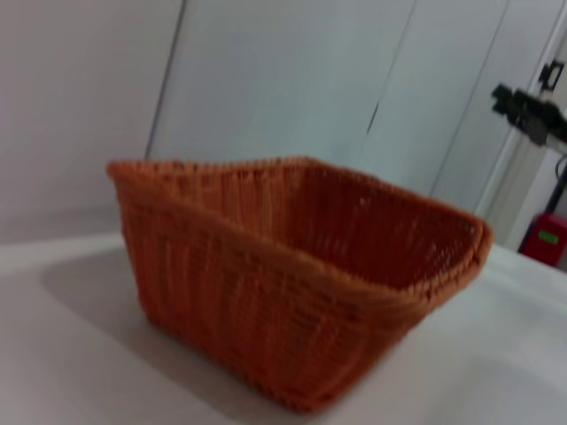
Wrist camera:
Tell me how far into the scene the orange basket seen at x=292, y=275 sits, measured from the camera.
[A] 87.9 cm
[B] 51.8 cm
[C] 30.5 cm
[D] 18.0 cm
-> C
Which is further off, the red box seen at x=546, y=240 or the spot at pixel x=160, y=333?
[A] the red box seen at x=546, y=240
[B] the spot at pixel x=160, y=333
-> A
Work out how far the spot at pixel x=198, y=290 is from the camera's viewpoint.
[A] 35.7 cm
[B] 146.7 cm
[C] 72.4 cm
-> A
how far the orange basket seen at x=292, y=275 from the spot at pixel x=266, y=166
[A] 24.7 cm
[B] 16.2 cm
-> A
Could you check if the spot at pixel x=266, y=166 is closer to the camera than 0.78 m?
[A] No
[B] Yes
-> B
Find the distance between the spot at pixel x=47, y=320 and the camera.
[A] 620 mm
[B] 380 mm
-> B
